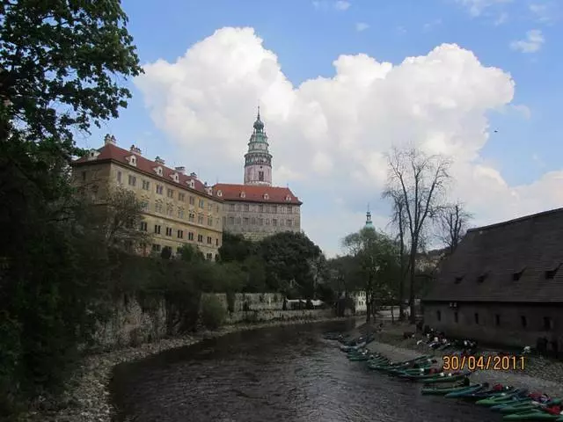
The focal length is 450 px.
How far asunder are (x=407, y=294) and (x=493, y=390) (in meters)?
51.5

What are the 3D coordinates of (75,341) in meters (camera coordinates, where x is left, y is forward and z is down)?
(7.35, 16.19, 4.66)

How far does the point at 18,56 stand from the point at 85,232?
38.3ft

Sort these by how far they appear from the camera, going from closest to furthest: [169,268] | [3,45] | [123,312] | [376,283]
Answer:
[3,45] < [123,312] < [169,268] < [376,283]

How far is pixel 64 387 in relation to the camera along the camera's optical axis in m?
15.9

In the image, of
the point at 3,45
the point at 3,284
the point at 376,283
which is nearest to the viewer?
the point at 3,45

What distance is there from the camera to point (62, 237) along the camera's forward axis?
14344mm

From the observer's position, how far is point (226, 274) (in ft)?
179

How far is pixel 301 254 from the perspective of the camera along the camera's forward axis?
7575 centimetres

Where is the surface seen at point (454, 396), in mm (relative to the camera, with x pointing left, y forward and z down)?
(-7072, 18578, 7576)

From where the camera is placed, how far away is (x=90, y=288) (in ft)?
56.9

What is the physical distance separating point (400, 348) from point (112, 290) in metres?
19.9

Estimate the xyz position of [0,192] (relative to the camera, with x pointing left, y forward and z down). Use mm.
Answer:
(7113, 11492, -479)

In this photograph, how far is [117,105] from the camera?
1228cm

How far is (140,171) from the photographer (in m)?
57.2

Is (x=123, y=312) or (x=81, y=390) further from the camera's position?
(x=123, y=312)

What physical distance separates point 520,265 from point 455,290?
5.52m

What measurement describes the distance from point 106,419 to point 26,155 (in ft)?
32.7

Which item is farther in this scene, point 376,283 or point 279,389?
point 376,283

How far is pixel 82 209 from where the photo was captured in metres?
16.5

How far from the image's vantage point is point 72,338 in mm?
16016

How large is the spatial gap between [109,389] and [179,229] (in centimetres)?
4563
